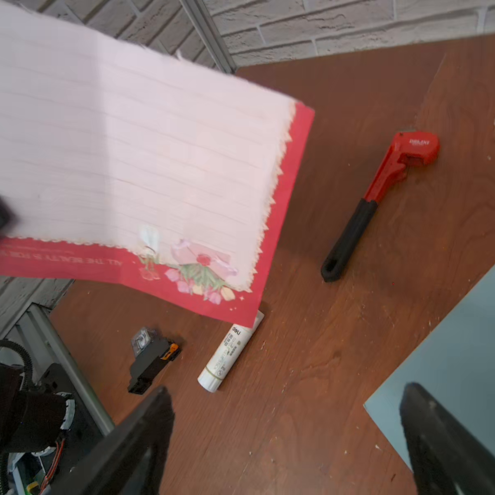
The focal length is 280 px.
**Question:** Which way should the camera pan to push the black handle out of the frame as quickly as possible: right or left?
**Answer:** left

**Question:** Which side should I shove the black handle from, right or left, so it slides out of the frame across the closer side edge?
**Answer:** left

